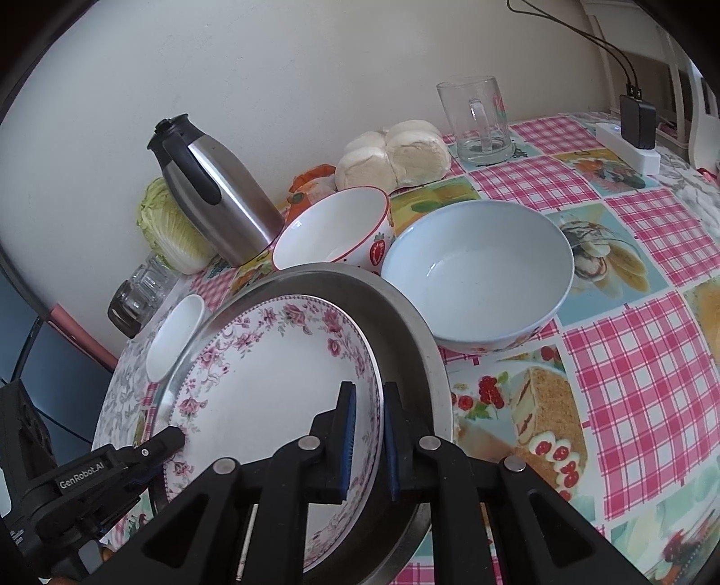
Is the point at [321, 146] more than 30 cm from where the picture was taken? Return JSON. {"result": true}
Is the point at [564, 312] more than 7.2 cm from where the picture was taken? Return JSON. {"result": true}
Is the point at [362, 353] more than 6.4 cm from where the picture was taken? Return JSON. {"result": true}
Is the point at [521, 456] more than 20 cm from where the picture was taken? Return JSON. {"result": false}
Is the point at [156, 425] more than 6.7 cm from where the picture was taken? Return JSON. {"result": true}
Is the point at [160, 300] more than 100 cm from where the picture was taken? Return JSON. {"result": false}
